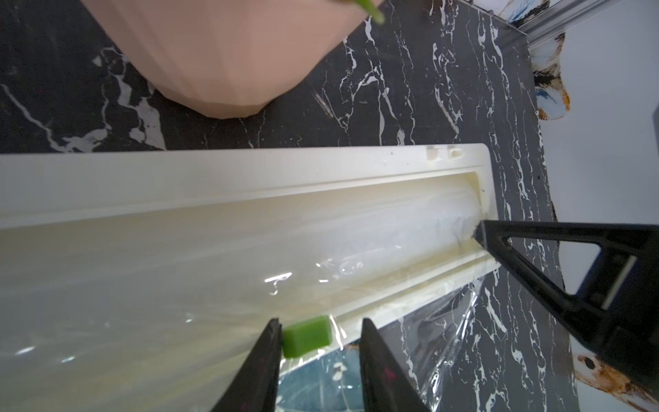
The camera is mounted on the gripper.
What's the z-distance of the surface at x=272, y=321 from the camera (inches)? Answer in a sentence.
Looking through the camera, the surface at x=272, y=321 is about 3.6 in away.
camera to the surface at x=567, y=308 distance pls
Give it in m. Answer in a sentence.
The depth of the surface at x=567, y=308 is 0.121 m.
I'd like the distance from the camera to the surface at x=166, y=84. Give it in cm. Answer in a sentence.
Looking through the camera, the surface at x=166, y=84 is about 11.6 cm away.
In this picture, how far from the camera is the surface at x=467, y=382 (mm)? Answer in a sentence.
Seen from the camera, the surface at x=467, y=382 lies at a depth of 265 mm.
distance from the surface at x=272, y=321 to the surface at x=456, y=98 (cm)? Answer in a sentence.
A string stretched from the surface at x=272, y=321 to the surface at x=456, y=98 would measure 31.9 cm.
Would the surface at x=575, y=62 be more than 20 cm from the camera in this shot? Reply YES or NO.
YES
